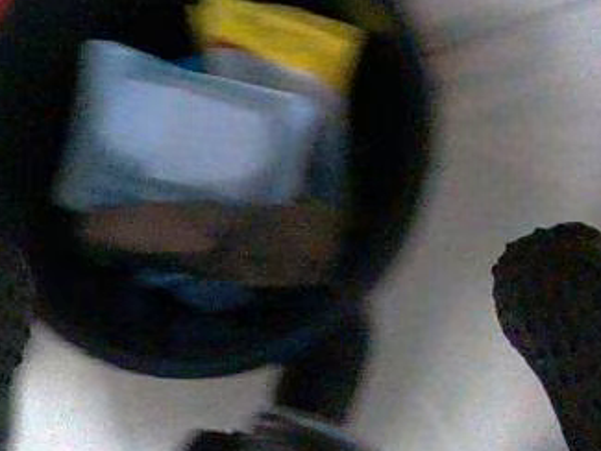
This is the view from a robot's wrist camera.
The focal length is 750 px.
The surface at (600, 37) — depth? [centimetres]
approx. 62.2 centimetres
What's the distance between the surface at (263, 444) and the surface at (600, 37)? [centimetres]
approx. 47.9 centimetres
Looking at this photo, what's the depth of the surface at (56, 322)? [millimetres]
approx. 402 millimetres
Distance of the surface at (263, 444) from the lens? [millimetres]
approx. 291 millimetres
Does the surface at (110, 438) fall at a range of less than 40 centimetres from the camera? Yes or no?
no
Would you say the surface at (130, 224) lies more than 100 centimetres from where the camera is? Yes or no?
no
